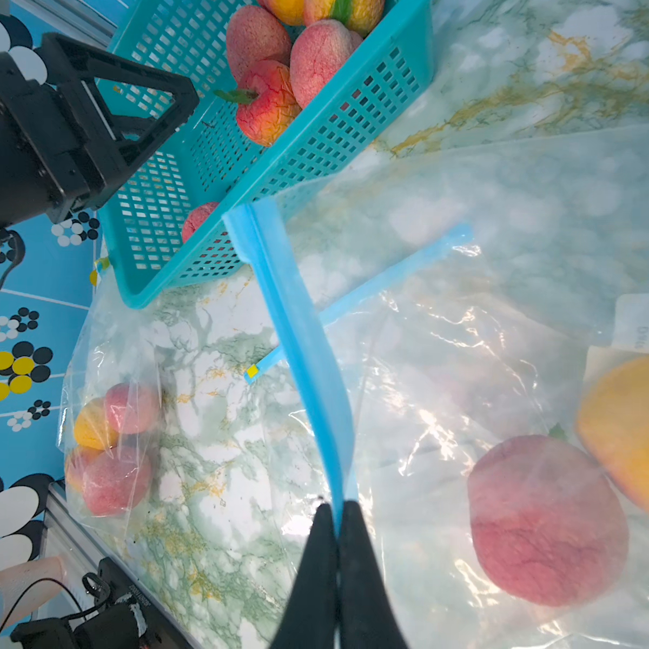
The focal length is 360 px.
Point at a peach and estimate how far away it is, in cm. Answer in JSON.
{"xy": [257, 37], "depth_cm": 32.8}
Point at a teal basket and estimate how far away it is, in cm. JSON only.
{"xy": [207, 165], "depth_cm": 43.9}
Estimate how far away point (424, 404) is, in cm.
27.9
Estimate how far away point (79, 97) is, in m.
0.180
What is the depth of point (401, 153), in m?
0.303
